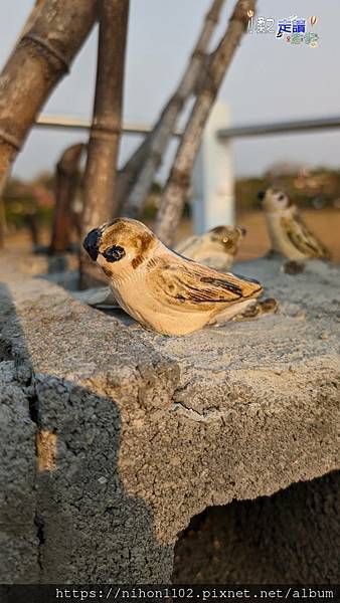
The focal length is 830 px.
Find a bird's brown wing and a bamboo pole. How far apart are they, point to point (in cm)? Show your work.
Bird's brown wing: at (199, 284), depth ≈ 50.9 cm
Bamboo pole: at (65, 197), depth ≈ 87.3 cm
Difference in the image plane ≈ 16.1 cm
Depth difference = 87.3 − 50.9 = 36.4 cm
Straight-line distance = √(difference in the image plane² + depth difference²) = √(16.1² + 36.4²) = 39.8 cm
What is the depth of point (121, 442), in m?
0.438
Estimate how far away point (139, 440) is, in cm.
44.0
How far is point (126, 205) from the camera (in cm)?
76.5
